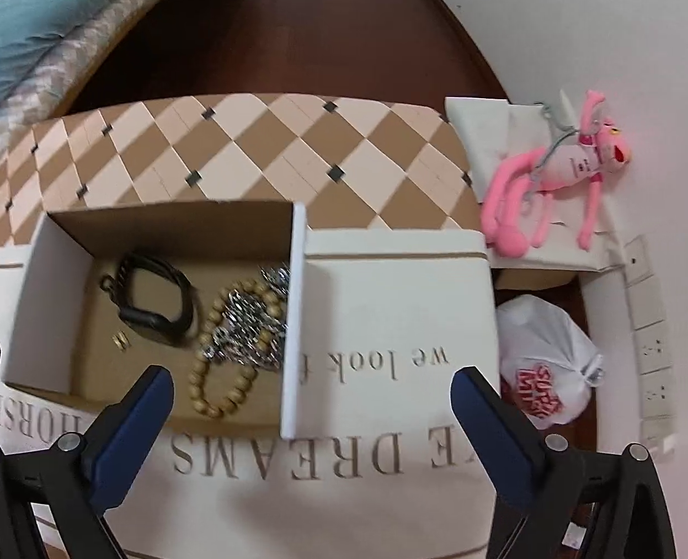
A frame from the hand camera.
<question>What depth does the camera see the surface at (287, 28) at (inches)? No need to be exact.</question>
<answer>That's 44 in.</answer>
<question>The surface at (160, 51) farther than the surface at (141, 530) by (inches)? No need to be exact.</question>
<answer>The gap is 34 in.</answer>
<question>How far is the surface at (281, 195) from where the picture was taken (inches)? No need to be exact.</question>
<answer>10 in, roughly.</answer>
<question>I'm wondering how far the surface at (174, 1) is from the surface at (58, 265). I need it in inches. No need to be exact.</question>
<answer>roughly 78 in</answer>
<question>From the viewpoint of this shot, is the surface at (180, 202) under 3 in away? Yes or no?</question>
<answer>no</answer>
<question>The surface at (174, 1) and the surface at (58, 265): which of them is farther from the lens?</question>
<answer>The surface at (174, 1).</answer>
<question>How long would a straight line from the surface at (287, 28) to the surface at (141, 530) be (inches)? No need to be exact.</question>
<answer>The distance is about 61 in.</answer>
